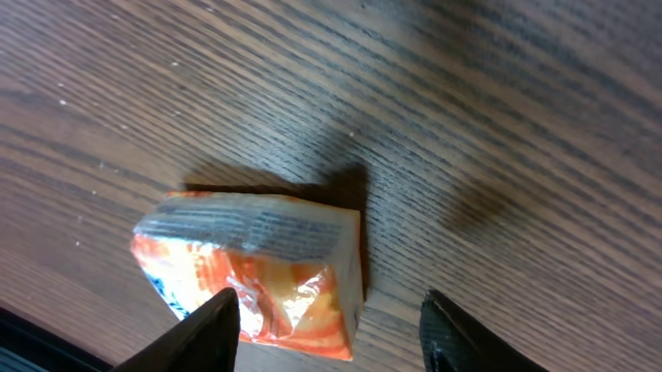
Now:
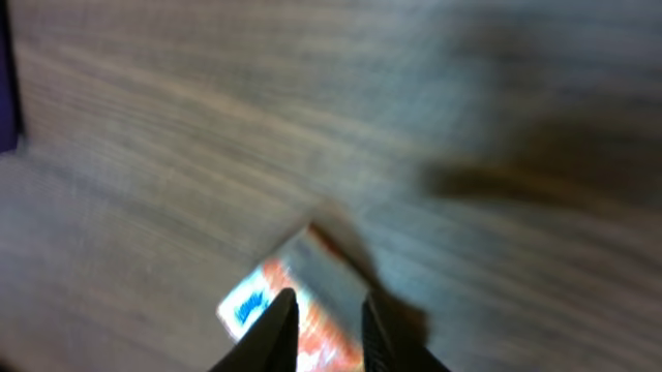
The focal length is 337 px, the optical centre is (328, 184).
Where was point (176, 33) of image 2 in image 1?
out of view
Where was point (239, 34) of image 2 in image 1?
out of view
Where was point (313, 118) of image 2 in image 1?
out of view
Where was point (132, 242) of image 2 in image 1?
[336, 75]
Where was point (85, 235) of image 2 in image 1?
[191, 48]
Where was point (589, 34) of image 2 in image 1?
out of view
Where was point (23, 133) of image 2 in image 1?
out of view
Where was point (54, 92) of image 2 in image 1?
out of view
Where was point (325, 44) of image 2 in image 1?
out of view
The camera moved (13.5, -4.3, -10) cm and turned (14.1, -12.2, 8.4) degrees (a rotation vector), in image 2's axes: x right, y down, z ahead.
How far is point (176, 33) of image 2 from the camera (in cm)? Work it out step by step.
Same point in image 1: out of view, so can't triangulate
Depth by eye ≈ 13.6 cm
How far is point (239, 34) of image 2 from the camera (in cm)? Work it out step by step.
Same point in image 1: out of view, so can't triangulate
Depth by eye ≈ 12.5 cm
